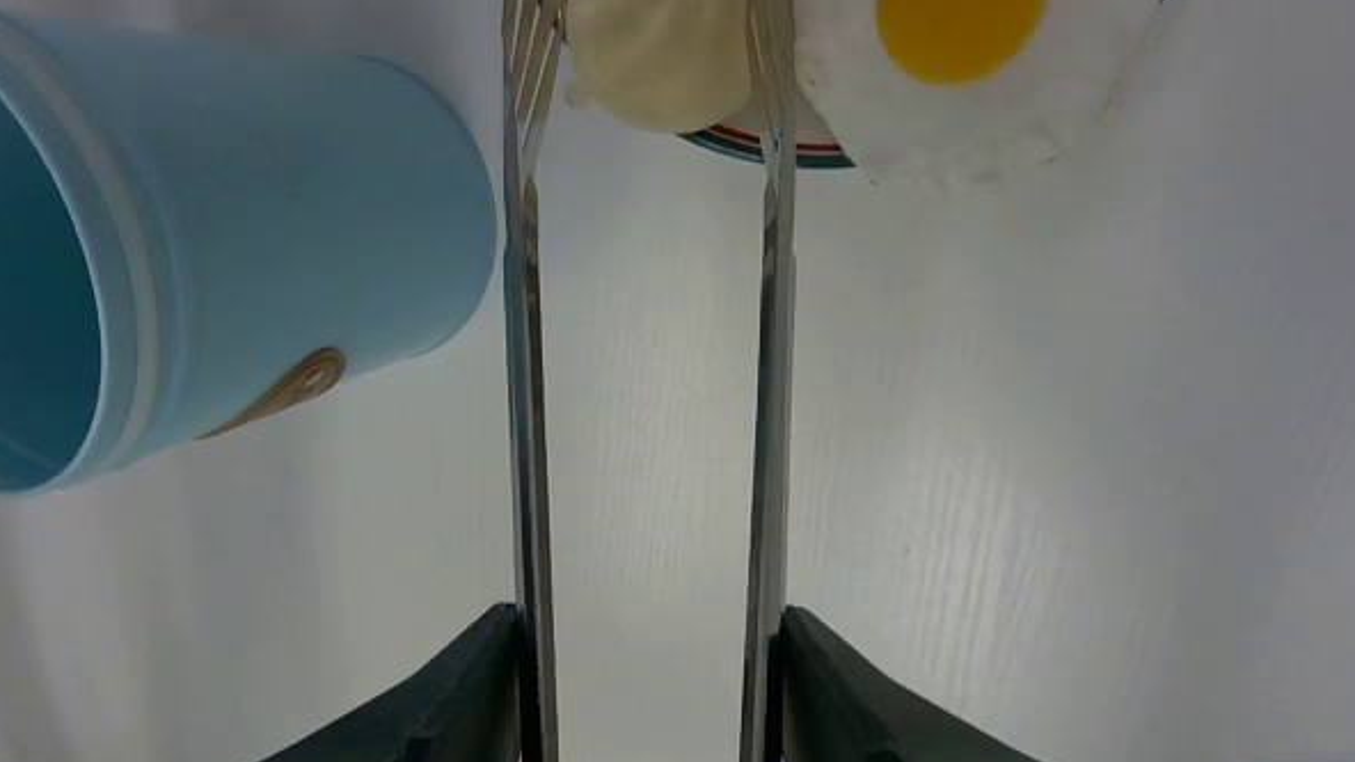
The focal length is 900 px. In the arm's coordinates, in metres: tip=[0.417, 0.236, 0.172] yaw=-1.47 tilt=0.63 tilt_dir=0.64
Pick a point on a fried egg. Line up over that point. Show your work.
Fried egg: at (957, 65)
Where the gripper would land: (827, 408)
Error right in the image ≈ 0.034 m
Error up in the image ≈ 0.096 m
Image right, in the arm's axes = (cos(yaw), sin(yaw)) = (cos(-1.47), sin(-1.47)) = (0.101, -0.995)
Image up, in the arm's axes = (-sin(yaw), cos(yaw)) = (0.995, 0.101)
Move = error right × image right + error up × image up = 0.034 × (0.101, -0.995) + 0.096 × (0.995, 0.101) = (0.099, -0.024) m
Target = tip + move = (0.417, 0.236) + (0.099, -0.024) = (0.516, 0.212) m
Distance to move = √(0.099² + (-0.024)²) = 0.102 m
Lined up already (within 0.02 m)? 0.102 ≥ 0.02, so no
